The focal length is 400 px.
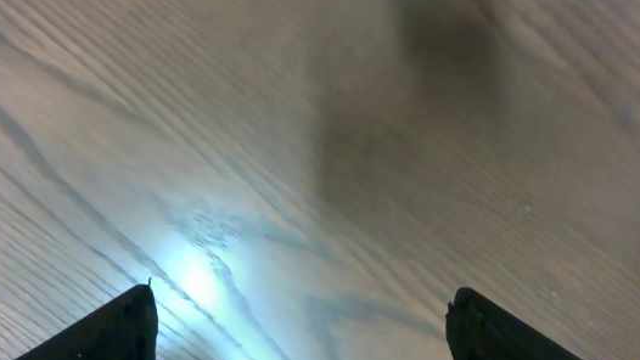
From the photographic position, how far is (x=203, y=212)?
25.3 cm

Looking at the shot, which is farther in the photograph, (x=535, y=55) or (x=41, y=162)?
(x=535, y=55)

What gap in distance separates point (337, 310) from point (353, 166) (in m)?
0.094

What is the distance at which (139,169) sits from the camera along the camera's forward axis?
251mm

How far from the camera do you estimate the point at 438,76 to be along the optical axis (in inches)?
10.39

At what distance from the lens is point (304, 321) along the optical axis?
10.13 inches

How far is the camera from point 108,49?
0.250 m

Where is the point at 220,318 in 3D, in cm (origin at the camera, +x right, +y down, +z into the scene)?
(-6.4, 8.9, 25.4)

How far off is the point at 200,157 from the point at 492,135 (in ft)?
0.633

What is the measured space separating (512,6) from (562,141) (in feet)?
0.318

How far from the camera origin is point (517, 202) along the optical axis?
26.7 cm

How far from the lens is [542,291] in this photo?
0.877 feet

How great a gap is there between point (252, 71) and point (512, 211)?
0.195m

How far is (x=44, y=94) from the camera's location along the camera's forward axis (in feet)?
0.809

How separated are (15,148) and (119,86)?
79mm

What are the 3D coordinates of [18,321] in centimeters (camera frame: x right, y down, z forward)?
(-19.5, 9.2, 24.7)

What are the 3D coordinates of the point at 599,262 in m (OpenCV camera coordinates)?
(0.185, 0.055, 0.270)

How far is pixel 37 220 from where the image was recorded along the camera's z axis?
0.247 meters

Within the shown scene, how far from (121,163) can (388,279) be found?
0.621ft

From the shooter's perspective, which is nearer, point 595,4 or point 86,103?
point 86,103
